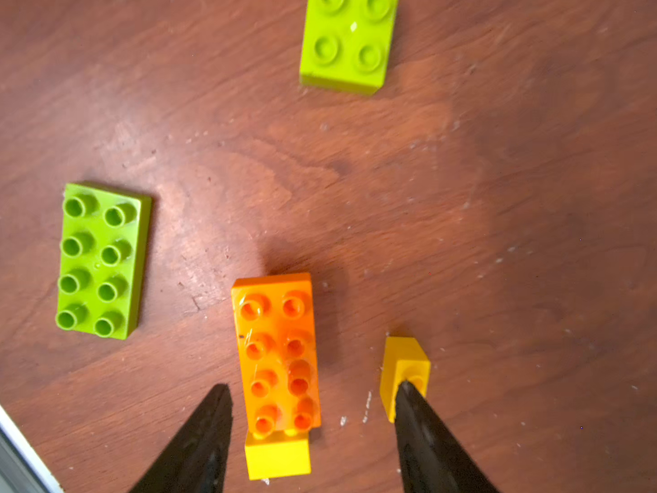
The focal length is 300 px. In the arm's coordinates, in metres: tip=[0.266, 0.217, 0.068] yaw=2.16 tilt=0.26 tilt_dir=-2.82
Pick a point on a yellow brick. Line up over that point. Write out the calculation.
Yellow brick: pixel (277, 456)
Going straight down, the gripper lands at: (312, 348)
Gap right in the image ≈ -0.016 m
Gap up in the image ≈ -0.065 m
Image right, in the arm's axes = (cos(yaw), sin(yaw)) = (cos(2.16), sin(2.16)) = (-0.556, 0.831)
Image up, in the arm's axes = (-sin(yaw), cos(yaw)) = (-0.831, -0.556)
Move = gap right × image right + gap up × image up = -0.016 × (-0.556, 0.831) + (-0.065) × (-0.831, -0.556) = (0.063, 0.023) m
New position = tip + move = (0.266, 0.217) + (0.063, 0.023) = (0.329, 0.240) m
Distance to move = √(0.063² + 0.023²) = 0.067 m
Lined up before moving (within 0.02 m)? 0.067 ≥ 0.02, so no
